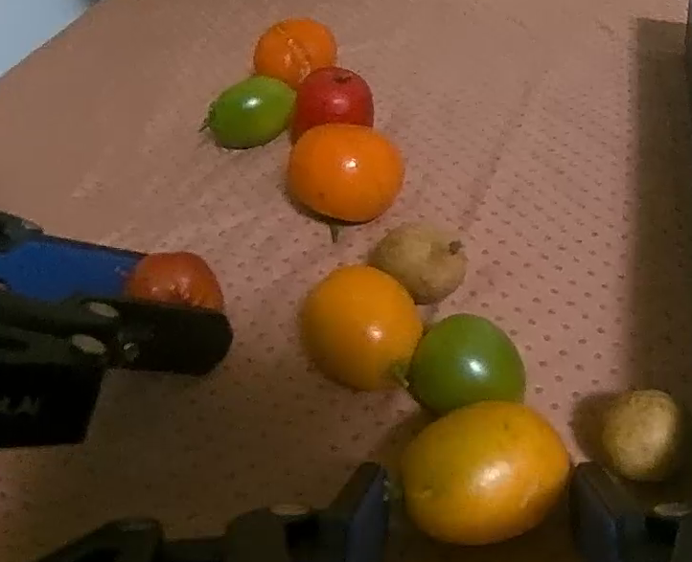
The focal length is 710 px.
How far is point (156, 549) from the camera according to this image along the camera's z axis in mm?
85

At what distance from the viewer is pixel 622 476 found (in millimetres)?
159

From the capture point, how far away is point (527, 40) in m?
0.35

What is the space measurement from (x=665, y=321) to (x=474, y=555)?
95 millimetres

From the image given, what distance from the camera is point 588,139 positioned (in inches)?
10.73

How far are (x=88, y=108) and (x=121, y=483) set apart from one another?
0.797 ft

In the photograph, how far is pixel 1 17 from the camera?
0.60 m

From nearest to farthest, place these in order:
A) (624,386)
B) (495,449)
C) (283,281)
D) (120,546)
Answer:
(120,546) → (495,449) → (624,386) → (283,281)

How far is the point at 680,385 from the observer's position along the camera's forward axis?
0.18 metres

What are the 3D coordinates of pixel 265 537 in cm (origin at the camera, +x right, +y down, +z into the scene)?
(-1.1, 3.3, 8.8)

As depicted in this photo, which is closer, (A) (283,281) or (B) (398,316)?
(B) (398,316)

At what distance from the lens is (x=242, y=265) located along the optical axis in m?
0.24

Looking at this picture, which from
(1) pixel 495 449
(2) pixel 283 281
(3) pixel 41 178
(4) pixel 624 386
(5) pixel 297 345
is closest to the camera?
(1) pixel 495 449

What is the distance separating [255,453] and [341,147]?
10.4 centimetres

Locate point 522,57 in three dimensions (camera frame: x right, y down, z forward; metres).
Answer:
(0.084, -0.112, 0.333)

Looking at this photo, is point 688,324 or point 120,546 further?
point 688,324

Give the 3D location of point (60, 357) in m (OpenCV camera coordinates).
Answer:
(-0.056, 0.014, 0.131)

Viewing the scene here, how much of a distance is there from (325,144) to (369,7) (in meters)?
0.21

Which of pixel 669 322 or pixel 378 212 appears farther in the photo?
pixel 378 212

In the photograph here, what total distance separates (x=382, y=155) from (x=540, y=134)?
0.08 metres

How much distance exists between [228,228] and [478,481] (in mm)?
150

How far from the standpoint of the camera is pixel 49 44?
1.501 ft

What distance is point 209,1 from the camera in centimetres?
46.3
